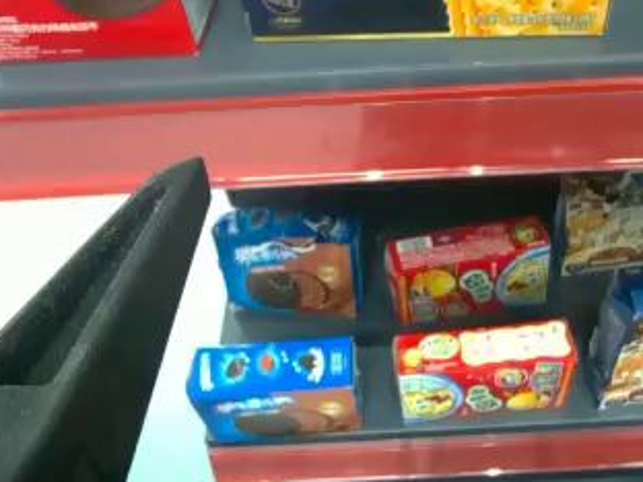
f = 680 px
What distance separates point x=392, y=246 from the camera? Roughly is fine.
Approx. 24 in.
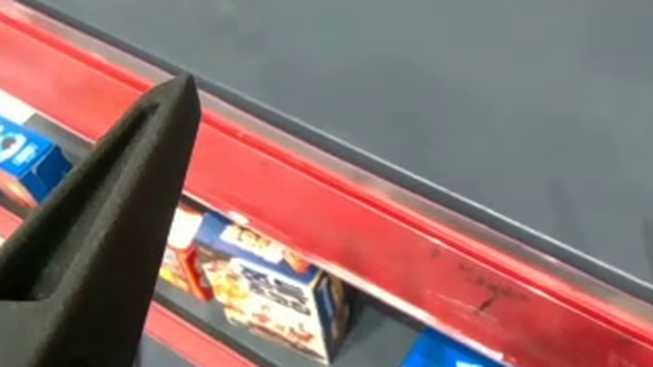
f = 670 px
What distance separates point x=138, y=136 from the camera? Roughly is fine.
Approx. 4 in.
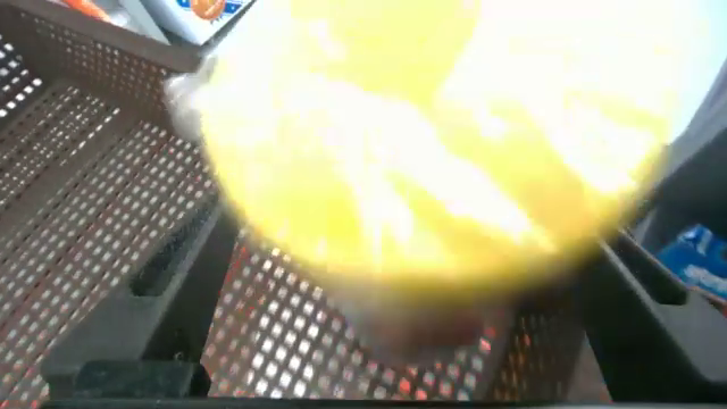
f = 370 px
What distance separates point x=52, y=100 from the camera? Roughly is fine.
Approx. 14 in.
